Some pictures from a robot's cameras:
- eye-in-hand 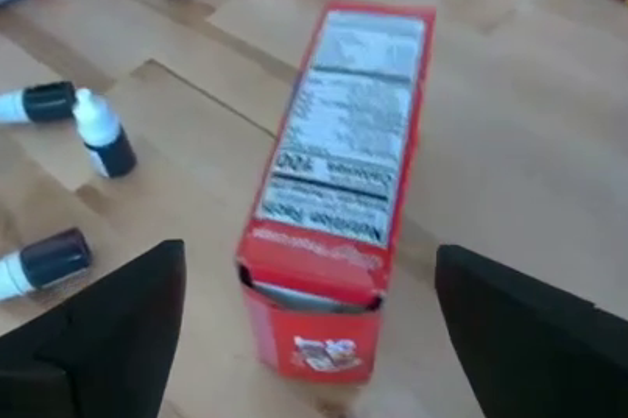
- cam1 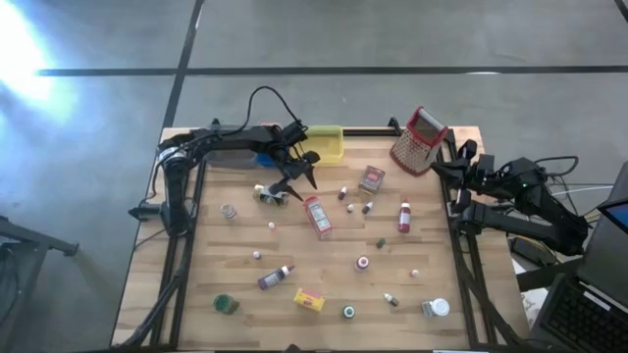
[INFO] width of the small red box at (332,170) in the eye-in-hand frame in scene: 4.0 centimetres.
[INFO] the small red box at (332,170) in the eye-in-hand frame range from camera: 14.7 centimetres.
